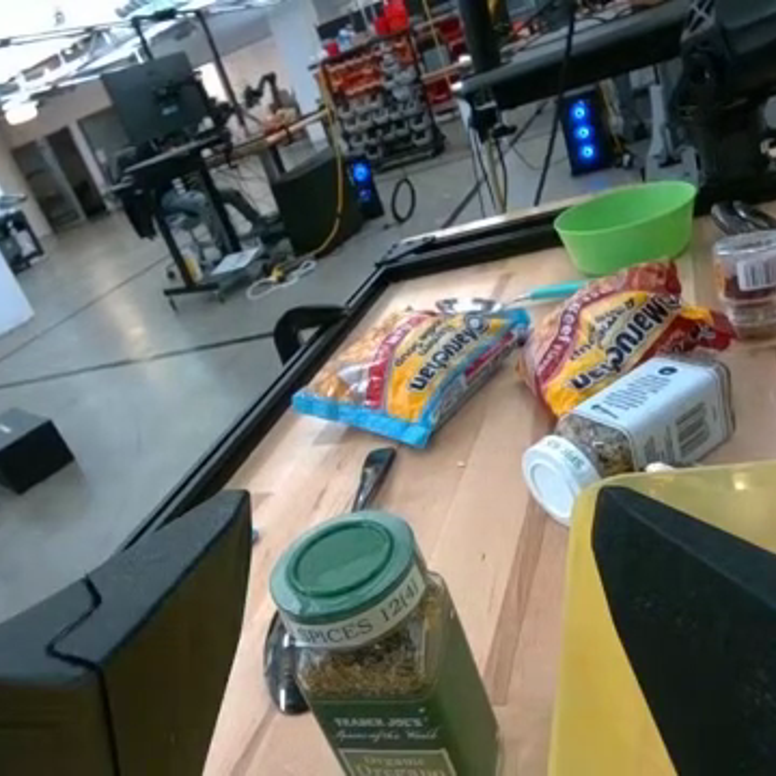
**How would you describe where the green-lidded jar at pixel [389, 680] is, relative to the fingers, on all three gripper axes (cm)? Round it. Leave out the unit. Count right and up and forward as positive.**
[0, -9, 6]

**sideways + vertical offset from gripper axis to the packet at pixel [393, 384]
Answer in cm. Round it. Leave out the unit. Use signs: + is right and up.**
[1, -10]

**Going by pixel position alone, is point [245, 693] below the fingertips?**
yes

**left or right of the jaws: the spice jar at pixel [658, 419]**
right

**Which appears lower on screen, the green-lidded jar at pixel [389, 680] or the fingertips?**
the green-lidded jar at pixel [389, 680]

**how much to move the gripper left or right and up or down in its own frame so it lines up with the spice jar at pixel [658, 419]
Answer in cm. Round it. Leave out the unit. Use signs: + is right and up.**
[13, -7]

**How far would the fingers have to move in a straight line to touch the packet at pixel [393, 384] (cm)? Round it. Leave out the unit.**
36

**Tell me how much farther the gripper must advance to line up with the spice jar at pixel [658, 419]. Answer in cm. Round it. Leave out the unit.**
21

